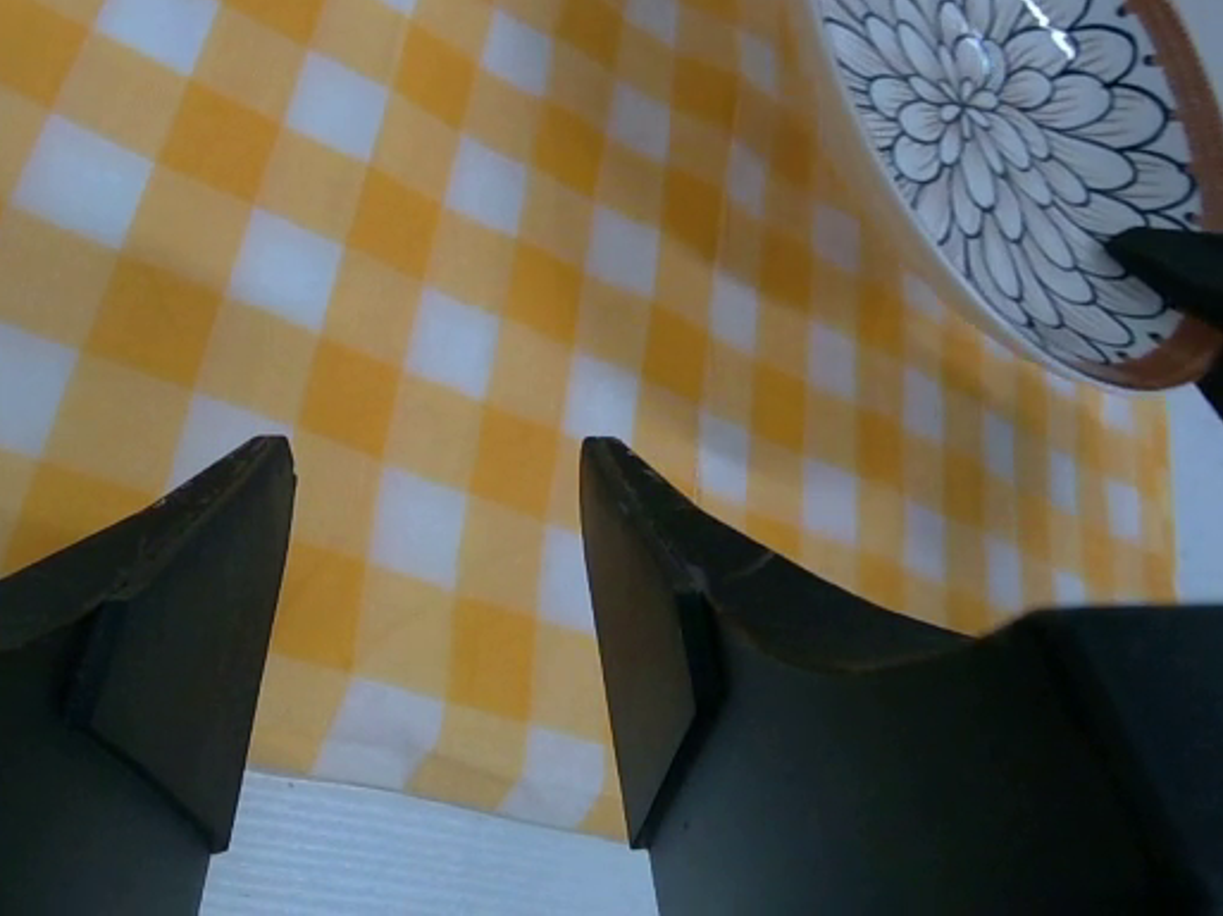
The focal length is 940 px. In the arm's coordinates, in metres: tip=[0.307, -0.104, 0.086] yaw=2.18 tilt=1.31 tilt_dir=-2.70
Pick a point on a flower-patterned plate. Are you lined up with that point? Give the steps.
Flower-patterned plate: at (1016, 103)
Where the gripper would land if it went straight down: (282, 534)
Offset right in the image ≈ 0.229 m
Offset up in the image ≈ 0.159 m
Image right, in the arm's axes = (cos(yaw), sin(yaw)) = (cos(2.18), sin(2.18)) = (-0.572, 0.820)
Image up, in the arm's axes = (-sin(yaw), cos(yaw)) = (-0.820, -0.572)
Move = offset right · image right + offset up · image up = 0.229 · (-0.572, 0.820) + 0.159 · (-0.820, -0.572) = (-0.261, 0.097) m
New position = tip + move = (0.307, -0.104) + (-0.261, 0.097) = (0.046, -0.007) m
Distance to move = √((-0.261)² + 0.097²) = 0.278 m
Lined up (within 0.02 m)? 0.278 ≥ 0.02, so no
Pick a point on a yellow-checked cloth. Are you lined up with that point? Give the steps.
Yellow-checked cloth: at (175, 115)
Where the gripper would land if it went straight down: (282, 534)
Offset right in the image ≈ -0.035 m
Offset up in the image ≈ 0.098 m
Image right, in the arm's axes = (cos(yaw), sin(yaw)) = (cos(2.18), sin(2.18)) = (-0.572, 0.820)
Image up, in the arm's axes = (-sin(yaw), cos(yaw)) = (-0.820, -0.572)
Move = offset right · image right + offset up · image up = -0.035 · (-0.572, 0.820) + 0.098 · (-0.820, -0.572) = (-0.060, -0.085) m
New position = tip + move = (0.307, -0.104) + (-0.060, -0.085) = (0.247, -0.189) m
Distance to move = √((-0.060)² + (-0.085)²) = 0.104 m
Lined up (within 0.02 m)? 0.104 ≥ 0.02, so no
